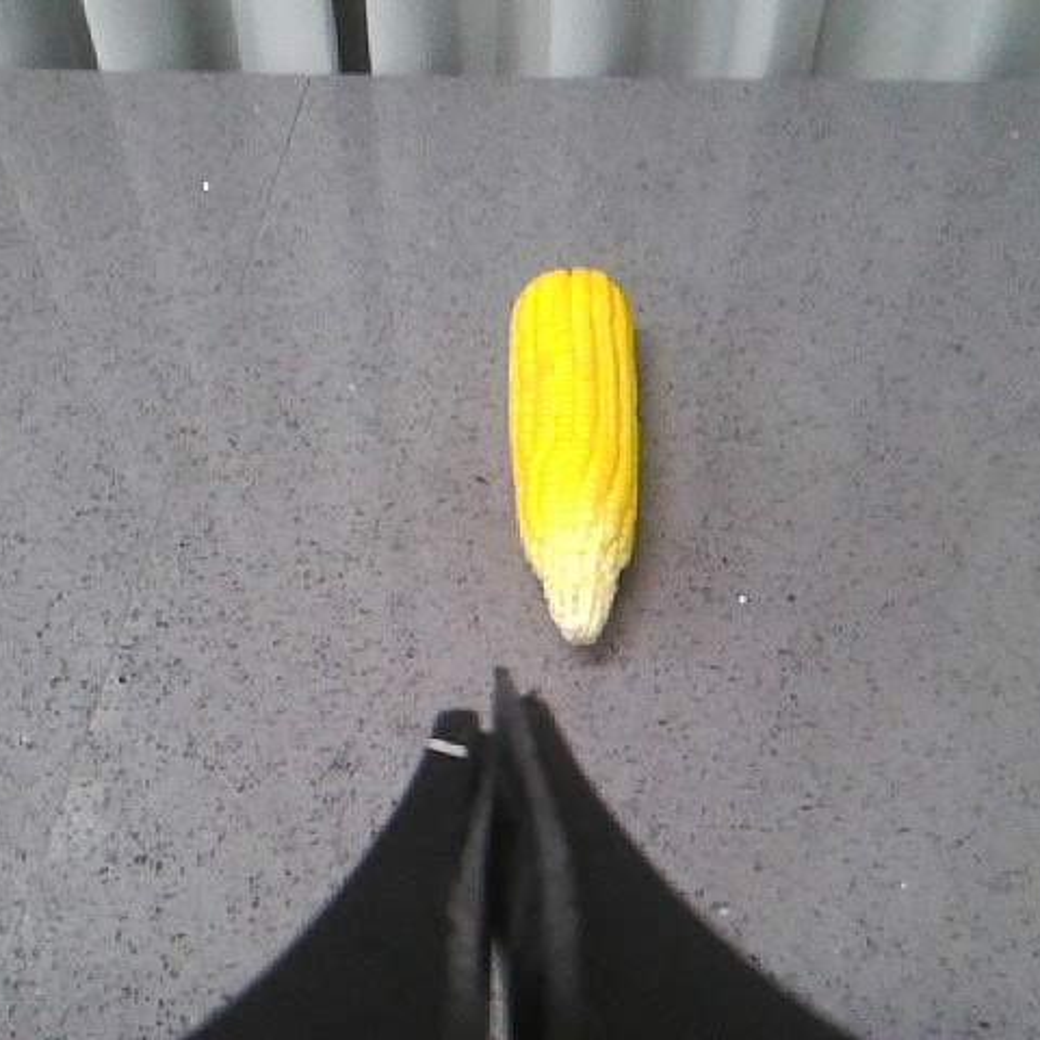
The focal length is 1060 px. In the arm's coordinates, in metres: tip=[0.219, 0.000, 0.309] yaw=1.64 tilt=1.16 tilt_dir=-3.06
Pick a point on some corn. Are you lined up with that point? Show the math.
Corn: pixel (575, 399)
Spot straight below the gripper: below the image
Offset right in the image ≈ 0.025 m
Offset up in the image ≈ 0.243 m
Image right, in the arm's axes = (cos(yaw), sin(yaw)) = (cos(1.64), sin(1.64)) = (-0.069, 0.998)
Image up, in the arm's axes = (-sin(yaw), cos(yaw)) = (-0.998, -0.069)
Move = offset right · image right + offset up · image up = 0.025 · (-0.069, 0.998) + 0.243 · (-0.998, -0.069) = (-0.244, 0.008) m
Target = tip + move = (0.219, 0.000) + (-0.244, 0.008) = (-0.025, 0.008) m
Length of the move = √((-0.244)² + 0.008²) = 0.244 m
Lined up (within 0.02 m)? 0.244 ≥ 0.02, so no
